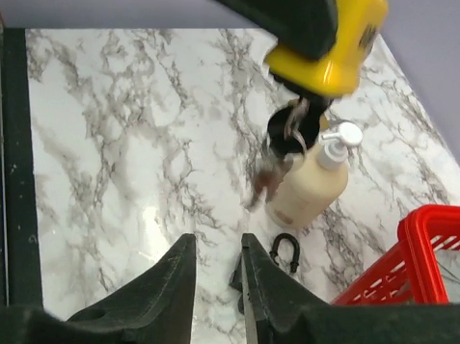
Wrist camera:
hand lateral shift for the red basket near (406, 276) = 15.3 centimetres to the right
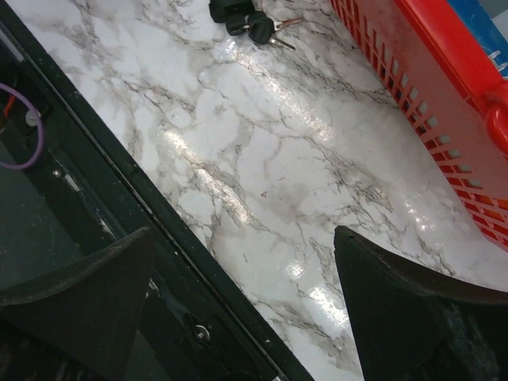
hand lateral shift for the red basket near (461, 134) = 15.0 centimetres to the right
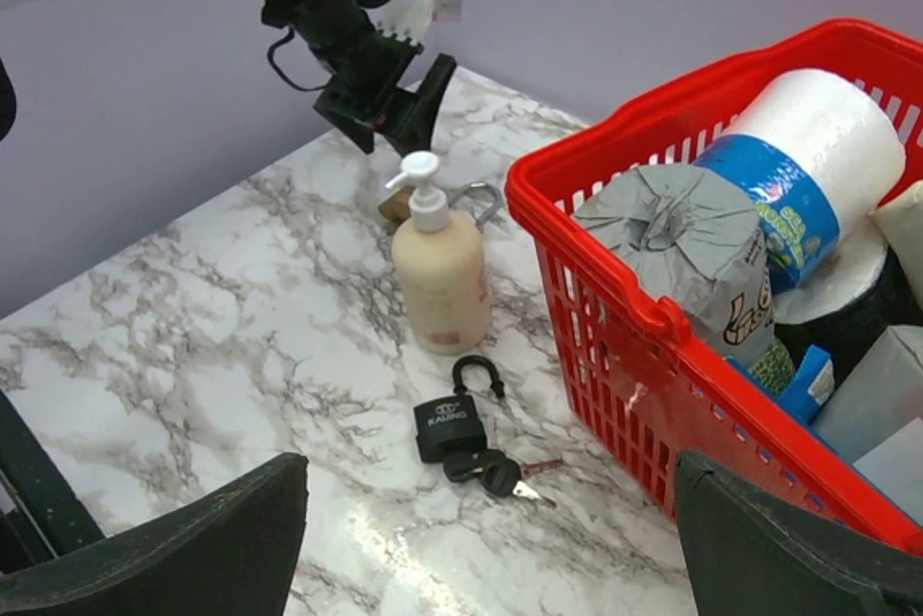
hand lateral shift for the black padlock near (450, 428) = 4.4 centimetres to the left
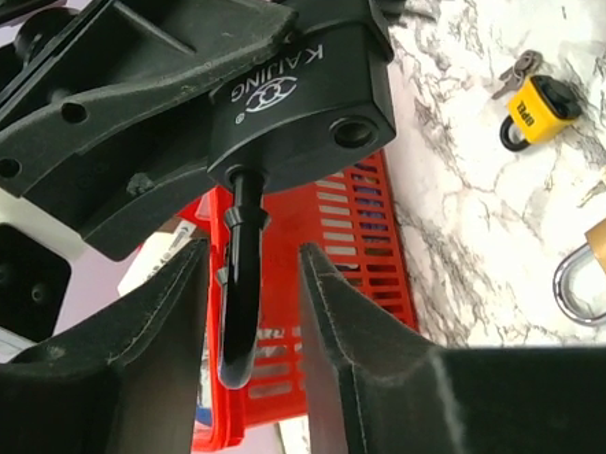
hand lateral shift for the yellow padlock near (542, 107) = 21.5 centimetres to the right
